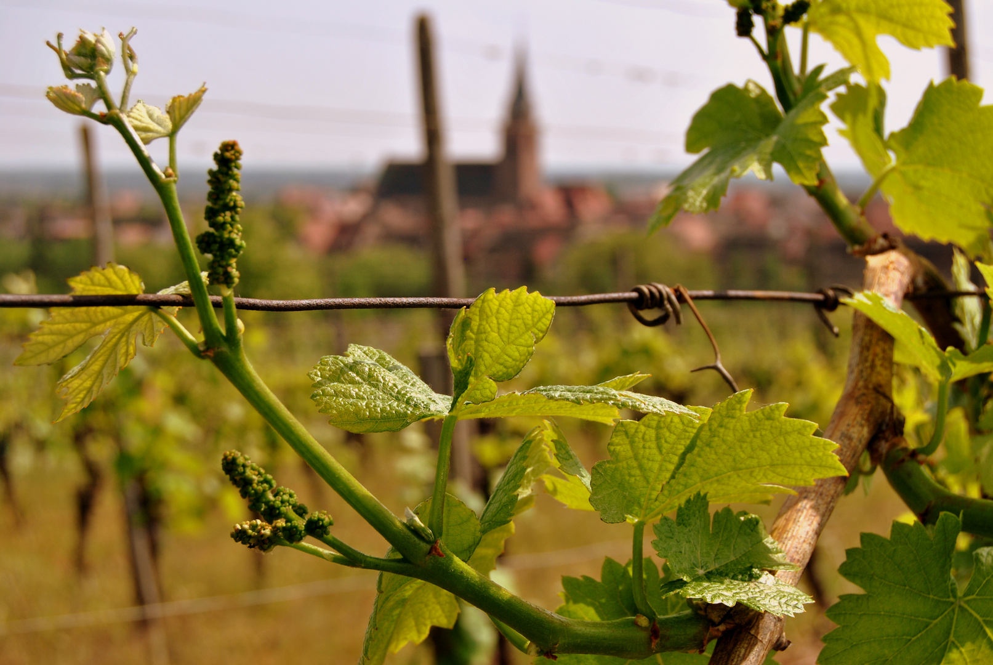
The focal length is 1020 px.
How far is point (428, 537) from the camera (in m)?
0.268
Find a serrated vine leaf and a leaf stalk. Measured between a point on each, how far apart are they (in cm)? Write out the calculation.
Serrated vine leaf: pixel (707, 460), depth ≈ 28.6 cm
Leaf stalk: pixel (442, 476), depth ≈ 26.8 cm
Offset across the image ≈ 7.3 cm
Depth offset = 28.6 - 26.8 = 1.8 cm
Total distance = √(offset across the image² + depth offset²) = √(7.3² + 1.8²) = 7.5 cm
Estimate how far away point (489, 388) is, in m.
0.271
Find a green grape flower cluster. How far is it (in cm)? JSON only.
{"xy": [223, 217], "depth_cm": 25.7}
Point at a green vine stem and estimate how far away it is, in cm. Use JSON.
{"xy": [316, 455], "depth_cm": 25.9}
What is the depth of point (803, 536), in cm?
31.3
